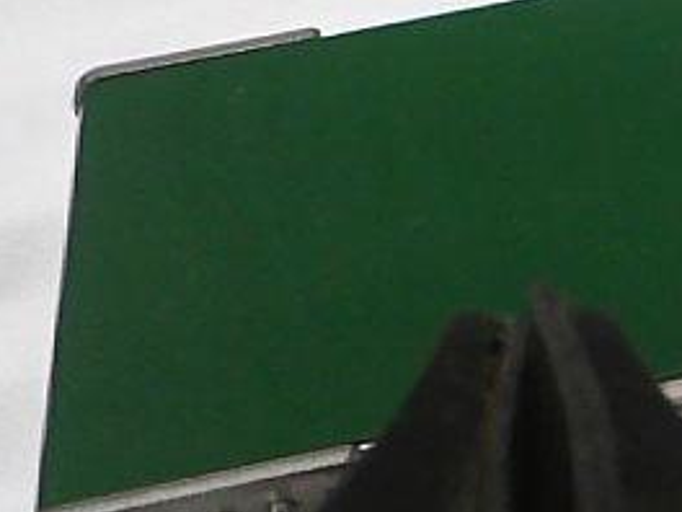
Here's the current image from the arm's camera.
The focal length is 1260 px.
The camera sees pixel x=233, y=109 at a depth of 0.395 meters.
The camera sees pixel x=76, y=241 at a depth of 0.373 meters.
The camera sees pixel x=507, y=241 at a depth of 0.341 meters.
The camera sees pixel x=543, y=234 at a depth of 0.340 meters.
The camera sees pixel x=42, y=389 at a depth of 0.432 meters.
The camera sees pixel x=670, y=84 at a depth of 0.365 meters.
